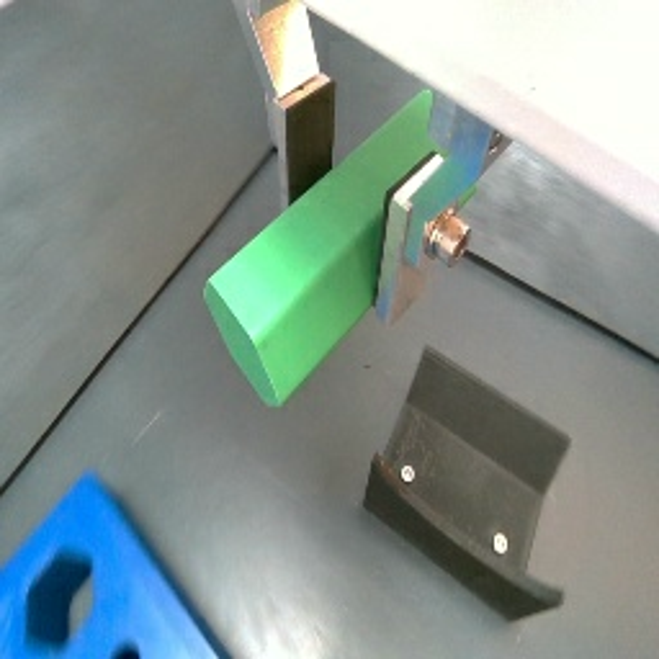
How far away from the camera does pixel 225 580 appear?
0.974 ft

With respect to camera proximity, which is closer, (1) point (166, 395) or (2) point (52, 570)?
(2) point (52, 570)

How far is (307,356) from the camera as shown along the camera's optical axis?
0.14 m

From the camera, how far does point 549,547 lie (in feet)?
1.00

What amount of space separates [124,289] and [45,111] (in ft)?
0.42

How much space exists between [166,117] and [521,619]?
17.44 inches

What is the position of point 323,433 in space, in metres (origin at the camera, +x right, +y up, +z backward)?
(0.001, -0.065, -0.344)

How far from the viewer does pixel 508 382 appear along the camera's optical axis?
0.36 m

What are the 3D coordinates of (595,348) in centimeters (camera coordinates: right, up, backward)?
(25.8, -1.2, -37.5)

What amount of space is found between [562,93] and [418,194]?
5.5cm

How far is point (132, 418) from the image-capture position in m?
0.35

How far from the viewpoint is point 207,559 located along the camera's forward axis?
303 mm

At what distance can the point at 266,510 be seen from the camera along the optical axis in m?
0.32

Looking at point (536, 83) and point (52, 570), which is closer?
point (536, 83)

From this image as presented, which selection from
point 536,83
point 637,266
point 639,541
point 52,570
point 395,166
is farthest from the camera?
point 637,266

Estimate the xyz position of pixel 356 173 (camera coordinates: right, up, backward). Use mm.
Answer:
(13, 45, -151)

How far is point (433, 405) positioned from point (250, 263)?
24.3cm

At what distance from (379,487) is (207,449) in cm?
15.1

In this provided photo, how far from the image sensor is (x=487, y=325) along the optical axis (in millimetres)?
388

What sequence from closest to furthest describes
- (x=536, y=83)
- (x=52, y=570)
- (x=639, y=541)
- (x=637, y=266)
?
(x=536, y=83) < (x=52, y=570) < (x=639, y=541) < (x=637, y=266)

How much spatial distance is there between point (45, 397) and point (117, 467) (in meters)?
0.08

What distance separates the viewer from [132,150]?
0.38 m
